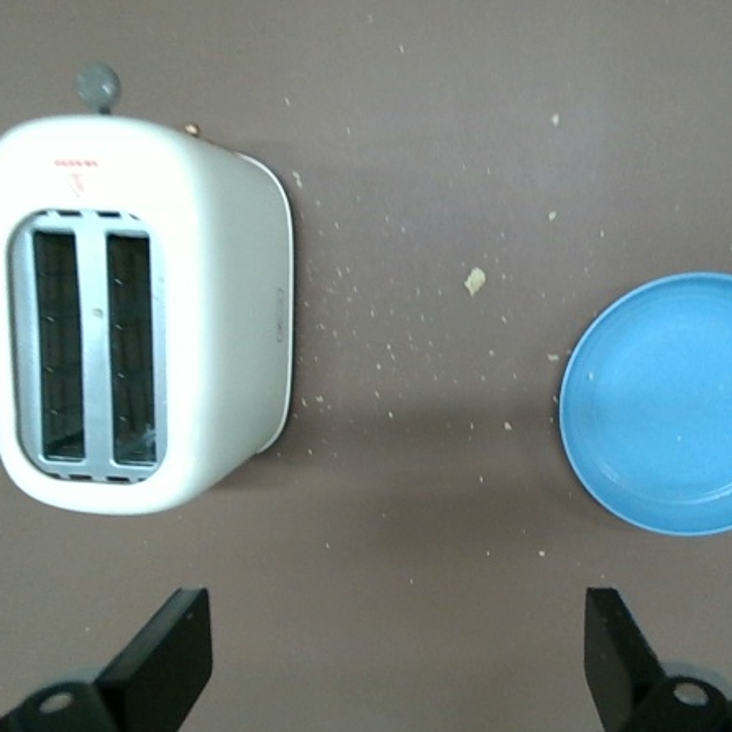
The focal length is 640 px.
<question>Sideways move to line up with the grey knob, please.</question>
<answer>Looks like 0.174 m to the left.</answer>
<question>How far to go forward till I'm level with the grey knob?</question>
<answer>The grey knob is 0.192 m ahead.</answer>
